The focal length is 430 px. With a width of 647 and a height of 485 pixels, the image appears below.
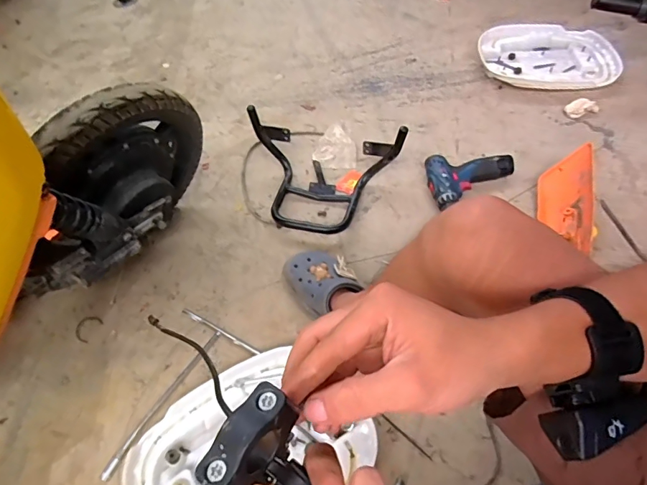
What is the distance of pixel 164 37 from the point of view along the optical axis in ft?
4.469

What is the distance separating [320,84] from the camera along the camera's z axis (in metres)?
1.218

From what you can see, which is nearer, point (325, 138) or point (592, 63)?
point (325, 138)

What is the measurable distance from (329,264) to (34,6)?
5.091ft

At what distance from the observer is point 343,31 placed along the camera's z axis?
134.0 cm

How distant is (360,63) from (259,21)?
15.88 inches

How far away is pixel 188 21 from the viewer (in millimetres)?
1396

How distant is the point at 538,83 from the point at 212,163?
0.870m

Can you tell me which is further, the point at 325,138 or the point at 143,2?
the point at 143,2

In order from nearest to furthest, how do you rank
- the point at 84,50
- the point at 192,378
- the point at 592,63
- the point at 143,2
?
the point at 192,378 < the point at 592,63 < the point at 84,50 < the point at 143,2

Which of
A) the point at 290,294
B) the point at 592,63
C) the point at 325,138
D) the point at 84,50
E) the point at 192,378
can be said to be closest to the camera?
the point at 192,378

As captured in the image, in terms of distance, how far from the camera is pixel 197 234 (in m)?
0.921

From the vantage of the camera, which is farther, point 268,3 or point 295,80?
point 268,3

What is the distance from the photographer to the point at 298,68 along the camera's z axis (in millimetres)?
1262

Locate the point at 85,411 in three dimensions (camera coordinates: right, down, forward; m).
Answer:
(-0.396, 0.281, 0.721)

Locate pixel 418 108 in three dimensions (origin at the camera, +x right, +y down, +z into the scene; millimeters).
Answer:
(244, -345, 1119)

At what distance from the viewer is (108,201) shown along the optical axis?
687 mm

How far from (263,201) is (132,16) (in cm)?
98.5

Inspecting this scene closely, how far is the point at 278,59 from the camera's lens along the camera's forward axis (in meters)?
1.281

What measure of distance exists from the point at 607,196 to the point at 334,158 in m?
0.598

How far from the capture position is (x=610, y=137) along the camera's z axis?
104.4 cm

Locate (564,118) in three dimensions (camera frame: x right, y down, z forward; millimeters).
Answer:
(604, -310, 1085)

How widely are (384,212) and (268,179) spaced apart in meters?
0.279
